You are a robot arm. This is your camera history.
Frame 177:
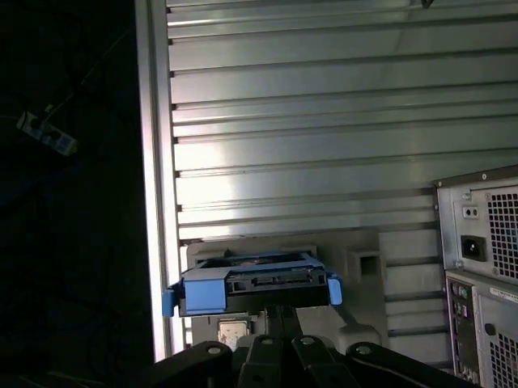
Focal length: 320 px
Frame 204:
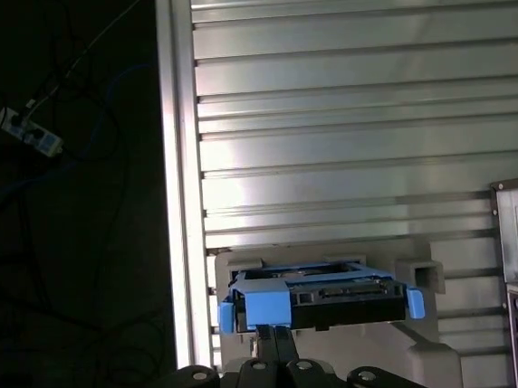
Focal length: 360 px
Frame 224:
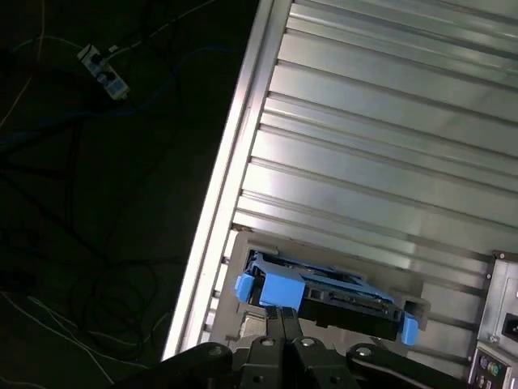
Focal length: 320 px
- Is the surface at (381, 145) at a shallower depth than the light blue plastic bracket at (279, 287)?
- No
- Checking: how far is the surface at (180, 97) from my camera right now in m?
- 1.214 meters
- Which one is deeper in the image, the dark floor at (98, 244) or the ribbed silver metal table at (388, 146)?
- The dark floor
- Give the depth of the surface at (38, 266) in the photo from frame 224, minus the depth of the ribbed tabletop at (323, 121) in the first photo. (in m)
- 0.816 meters
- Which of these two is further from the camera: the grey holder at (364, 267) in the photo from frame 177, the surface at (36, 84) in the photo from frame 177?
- The surface at (36, 84) in the photo from frame 177
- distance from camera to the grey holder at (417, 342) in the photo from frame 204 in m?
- 0.245 meters
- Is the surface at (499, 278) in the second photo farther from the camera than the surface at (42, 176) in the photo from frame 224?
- No
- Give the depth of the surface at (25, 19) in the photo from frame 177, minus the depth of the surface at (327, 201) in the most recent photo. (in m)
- 0.854 meters
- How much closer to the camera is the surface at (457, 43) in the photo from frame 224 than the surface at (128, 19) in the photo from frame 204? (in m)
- 0.867 meters
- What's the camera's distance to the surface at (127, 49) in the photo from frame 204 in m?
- 1.232 meters
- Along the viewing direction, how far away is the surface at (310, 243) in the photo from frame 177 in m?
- 0.360 meters
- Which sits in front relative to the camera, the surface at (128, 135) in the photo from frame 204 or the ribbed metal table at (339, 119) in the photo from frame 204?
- The ribbed metal table at (339, 119) in the photo from frame 204
